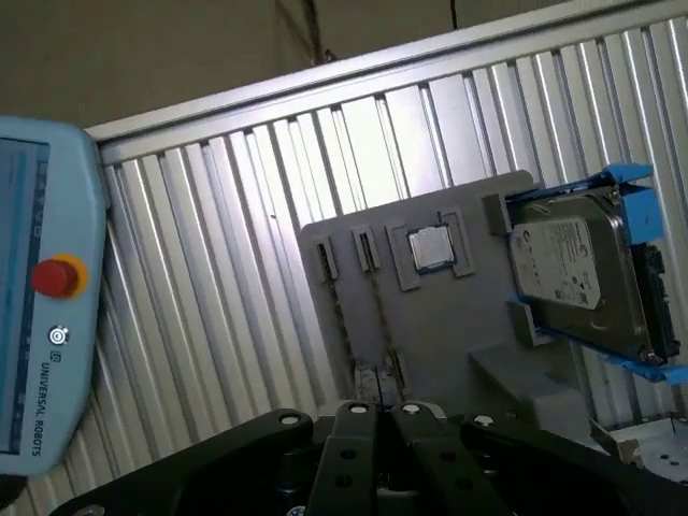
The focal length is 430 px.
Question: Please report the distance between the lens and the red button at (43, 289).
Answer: Roughly 0.324 m

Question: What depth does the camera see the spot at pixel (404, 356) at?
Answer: Roughly 0.373 m

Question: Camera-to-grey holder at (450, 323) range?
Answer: Roughly 0.371 m

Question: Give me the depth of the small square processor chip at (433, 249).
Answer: Roughly 0.357 m

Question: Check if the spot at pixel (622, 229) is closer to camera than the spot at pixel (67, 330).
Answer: Yes

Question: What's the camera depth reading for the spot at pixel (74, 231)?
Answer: Roughly 0.342 m

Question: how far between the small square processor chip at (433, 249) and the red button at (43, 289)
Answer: Roughly 0.310 m

